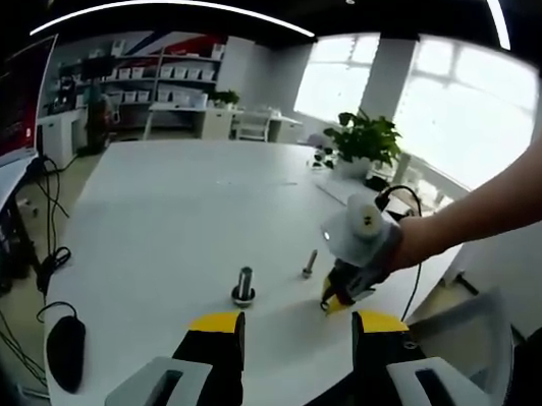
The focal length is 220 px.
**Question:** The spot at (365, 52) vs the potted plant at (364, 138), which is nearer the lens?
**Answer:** the potted plant at (364, 138)

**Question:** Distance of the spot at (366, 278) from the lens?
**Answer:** 24.5 centimetres

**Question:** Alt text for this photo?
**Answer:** A gripper's view of a white table in a bright room, with metal bolts standing on it and a person's arm reaching in from the right.

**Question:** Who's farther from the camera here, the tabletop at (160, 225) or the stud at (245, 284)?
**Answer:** the tabletop

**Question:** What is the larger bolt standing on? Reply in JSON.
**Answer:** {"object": "larger bolt", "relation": "on", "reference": "white table"}

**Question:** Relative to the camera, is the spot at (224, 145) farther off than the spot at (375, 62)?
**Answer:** no

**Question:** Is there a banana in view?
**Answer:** No, none is visible.

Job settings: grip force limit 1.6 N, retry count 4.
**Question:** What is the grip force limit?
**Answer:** 1.6 N

